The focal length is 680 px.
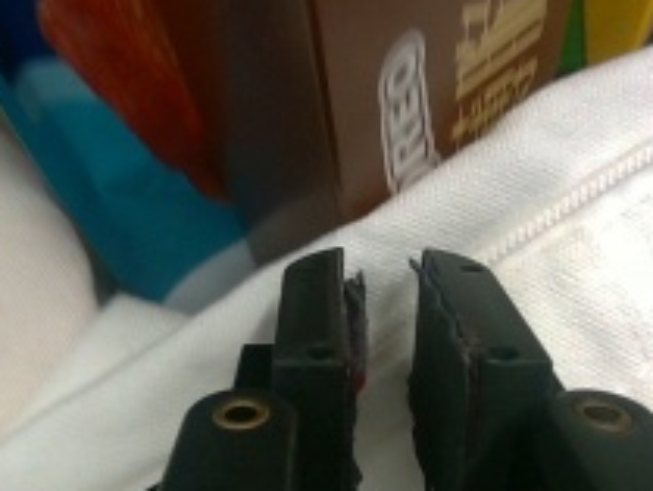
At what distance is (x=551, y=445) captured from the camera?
68 mm

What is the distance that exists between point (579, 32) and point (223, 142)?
7.8 cm

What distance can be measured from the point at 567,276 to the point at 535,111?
0.085 feet

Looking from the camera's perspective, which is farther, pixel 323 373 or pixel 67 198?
pixel 67 198

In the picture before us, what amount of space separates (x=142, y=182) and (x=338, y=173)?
72mm

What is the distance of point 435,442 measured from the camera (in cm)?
8.2

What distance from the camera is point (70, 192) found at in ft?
0.471

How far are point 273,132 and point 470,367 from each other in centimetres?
6.5

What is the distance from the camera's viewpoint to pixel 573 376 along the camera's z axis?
95mm

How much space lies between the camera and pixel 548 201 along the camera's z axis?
98 mm

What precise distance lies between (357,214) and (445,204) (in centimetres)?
1.4

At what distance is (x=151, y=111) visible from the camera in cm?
14.2

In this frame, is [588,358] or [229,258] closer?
[588,358]

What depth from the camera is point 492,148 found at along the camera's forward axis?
0.102 meters

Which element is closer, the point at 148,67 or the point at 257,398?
the point at 257,398

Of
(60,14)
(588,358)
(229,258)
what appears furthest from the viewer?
(229,258)

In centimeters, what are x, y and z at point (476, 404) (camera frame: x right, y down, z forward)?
(1.6, 1.7, 7.3)

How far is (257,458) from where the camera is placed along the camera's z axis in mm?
63

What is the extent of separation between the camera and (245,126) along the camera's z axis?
13.1 centimetres

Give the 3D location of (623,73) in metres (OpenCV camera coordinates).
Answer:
(0.047, -0.027, 0.109)

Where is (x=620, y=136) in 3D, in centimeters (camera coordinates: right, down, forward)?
(4.3, -1.6, 10.2)

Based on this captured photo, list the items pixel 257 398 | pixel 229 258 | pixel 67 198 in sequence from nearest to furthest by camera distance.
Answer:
pixel 257 398, pixel 67 198, pixel 229 258
